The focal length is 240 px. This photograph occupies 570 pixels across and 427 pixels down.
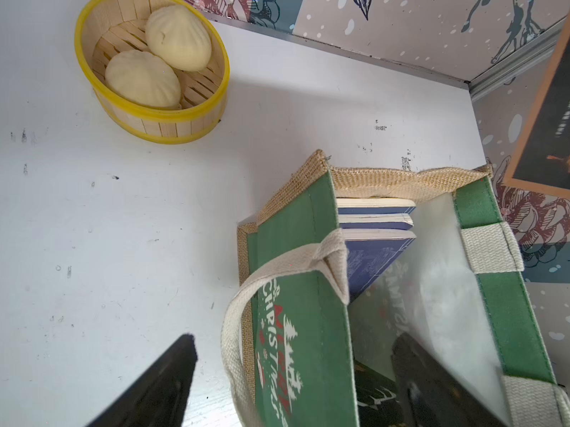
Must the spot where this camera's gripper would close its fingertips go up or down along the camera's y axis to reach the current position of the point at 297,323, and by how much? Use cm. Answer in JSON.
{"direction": "down", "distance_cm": 2.2}

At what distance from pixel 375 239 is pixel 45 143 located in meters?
0.383

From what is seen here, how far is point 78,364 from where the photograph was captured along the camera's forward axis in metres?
0.261

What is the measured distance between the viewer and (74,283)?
27.2cm

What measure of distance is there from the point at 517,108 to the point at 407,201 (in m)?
0.636

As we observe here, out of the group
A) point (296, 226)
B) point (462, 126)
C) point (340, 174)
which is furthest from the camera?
point (462, 126)

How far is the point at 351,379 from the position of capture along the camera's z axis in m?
0.114

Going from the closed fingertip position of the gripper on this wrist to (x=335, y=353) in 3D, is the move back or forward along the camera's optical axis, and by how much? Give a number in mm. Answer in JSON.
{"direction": "forward", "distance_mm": 30}

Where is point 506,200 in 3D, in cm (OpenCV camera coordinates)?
(59.4, -3.4, 62.1)

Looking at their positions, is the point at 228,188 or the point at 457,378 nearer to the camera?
the point at 457,378

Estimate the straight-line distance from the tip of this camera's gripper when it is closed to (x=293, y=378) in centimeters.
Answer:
9.6

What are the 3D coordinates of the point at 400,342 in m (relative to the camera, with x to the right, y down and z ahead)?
(0.043, 0.045, 0.089)

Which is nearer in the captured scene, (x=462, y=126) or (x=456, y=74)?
(x=462, y=126)

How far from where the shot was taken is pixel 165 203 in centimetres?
31.9

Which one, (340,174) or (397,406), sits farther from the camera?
(397,406)

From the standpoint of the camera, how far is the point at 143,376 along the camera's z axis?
7.4 cm

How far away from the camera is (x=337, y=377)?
0.125 meters

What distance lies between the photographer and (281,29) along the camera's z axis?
46.3 centimetres

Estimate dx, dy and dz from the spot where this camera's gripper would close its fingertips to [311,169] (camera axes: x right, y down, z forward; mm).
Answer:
(14, -75, 56)

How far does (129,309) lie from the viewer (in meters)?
0.285

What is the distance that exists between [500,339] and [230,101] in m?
0.417

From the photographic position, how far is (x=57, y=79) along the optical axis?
0.991ft

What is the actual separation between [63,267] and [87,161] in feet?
0.386

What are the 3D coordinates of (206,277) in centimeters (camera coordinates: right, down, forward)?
(-10.2, 7.8, 32.0)

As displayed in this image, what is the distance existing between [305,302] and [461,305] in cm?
16.6

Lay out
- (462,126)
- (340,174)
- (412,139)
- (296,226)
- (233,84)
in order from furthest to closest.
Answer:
(462,126) > (412,139) > (233,84) > (296,226) > (340,174)

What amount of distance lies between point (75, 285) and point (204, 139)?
22.3 centimetres
